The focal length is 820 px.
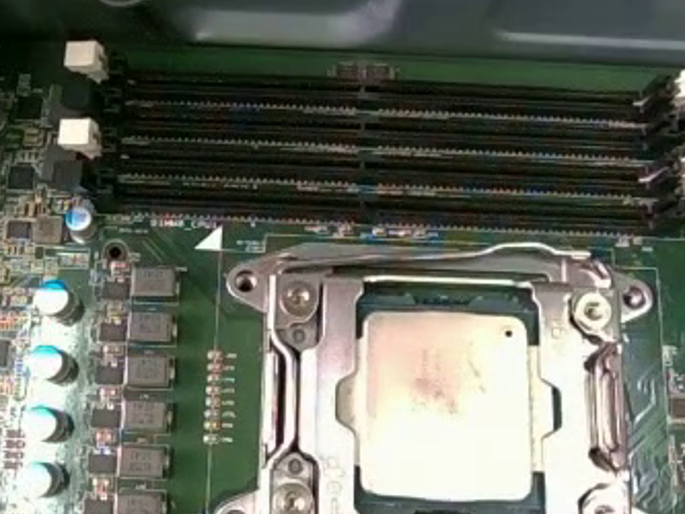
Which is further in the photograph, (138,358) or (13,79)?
(13,79)

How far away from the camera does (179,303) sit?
19.3 centimetres

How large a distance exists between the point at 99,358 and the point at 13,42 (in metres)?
0.087

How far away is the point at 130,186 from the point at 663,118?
0.131 metres

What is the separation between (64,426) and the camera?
0.181 meters

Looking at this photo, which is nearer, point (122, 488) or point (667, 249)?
point (122, 488)

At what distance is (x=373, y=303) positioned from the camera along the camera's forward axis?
0.194m

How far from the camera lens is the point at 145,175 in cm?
19.9

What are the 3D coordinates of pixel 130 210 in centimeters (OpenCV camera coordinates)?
(-5.2, -1.1, 19.6)

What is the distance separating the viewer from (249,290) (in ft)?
0.646

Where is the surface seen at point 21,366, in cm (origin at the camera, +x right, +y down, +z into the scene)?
(-7.6, 2.6, 18.5)

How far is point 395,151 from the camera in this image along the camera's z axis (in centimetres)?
20.7

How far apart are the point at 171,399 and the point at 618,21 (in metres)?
0.141

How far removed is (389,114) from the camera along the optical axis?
0.208 meters

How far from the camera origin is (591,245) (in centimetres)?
20.8

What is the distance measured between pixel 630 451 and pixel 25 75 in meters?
0.175

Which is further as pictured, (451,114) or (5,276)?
(451,114)

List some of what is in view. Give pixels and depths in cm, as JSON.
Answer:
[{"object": "shiny silvery metal cpu cover", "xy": [303, 387], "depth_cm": 18.6}, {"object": "dull silver metal cpu", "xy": [449, 395], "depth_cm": 18.7}]
